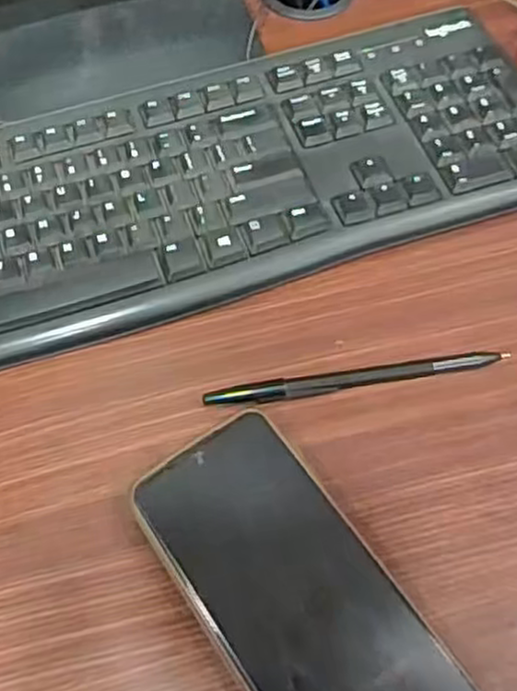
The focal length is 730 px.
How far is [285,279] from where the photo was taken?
15.76 inches

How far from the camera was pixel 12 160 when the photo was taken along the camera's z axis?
406 mm

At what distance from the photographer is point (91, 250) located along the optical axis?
0.386 meters

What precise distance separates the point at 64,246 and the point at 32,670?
0.666 feet

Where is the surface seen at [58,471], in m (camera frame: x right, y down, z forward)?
(-0.098, 0.060, 0.354)

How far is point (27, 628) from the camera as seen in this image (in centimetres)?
32.5

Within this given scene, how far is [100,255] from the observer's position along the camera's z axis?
385 millimetres

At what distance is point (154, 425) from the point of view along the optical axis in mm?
365

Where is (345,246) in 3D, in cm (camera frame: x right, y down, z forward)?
(4.5, -5.5, 40.4)

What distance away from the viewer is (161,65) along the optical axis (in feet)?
1.510

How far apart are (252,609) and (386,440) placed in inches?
4.02

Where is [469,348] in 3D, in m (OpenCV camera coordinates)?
(0.105, -0.001, 0.398)

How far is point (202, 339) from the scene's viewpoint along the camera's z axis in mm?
384

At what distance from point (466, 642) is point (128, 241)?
242mm

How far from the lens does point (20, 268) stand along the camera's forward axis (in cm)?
37.9

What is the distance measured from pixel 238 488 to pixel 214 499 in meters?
0.012

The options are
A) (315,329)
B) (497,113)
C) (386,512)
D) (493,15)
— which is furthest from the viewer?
(493,15)

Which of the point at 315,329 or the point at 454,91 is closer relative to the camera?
the point at 315,329

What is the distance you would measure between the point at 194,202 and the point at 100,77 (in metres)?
0.126

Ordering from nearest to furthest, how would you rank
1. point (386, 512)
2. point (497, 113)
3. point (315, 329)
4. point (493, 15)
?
point (386, 512) < point (315, 329) < point (497, 113) < point (493, 15)

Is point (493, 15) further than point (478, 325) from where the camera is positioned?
Yes

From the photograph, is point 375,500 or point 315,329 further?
point 315,329

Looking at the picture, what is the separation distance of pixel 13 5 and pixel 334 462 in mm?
375
